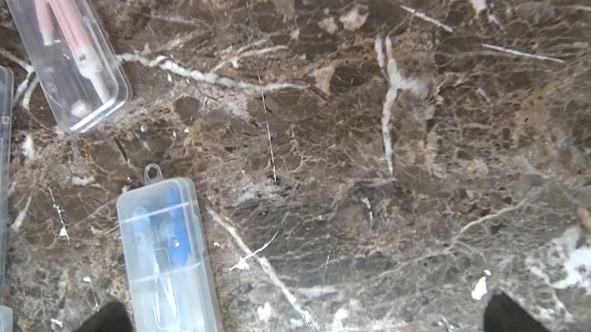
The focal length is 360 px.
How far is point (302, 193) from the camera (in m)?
0.20
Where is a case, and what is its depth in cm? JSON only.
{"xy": [68, 48], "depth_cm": 22.5}
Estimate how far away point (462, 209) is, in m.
0.18
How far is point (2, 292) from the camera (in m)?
0.23
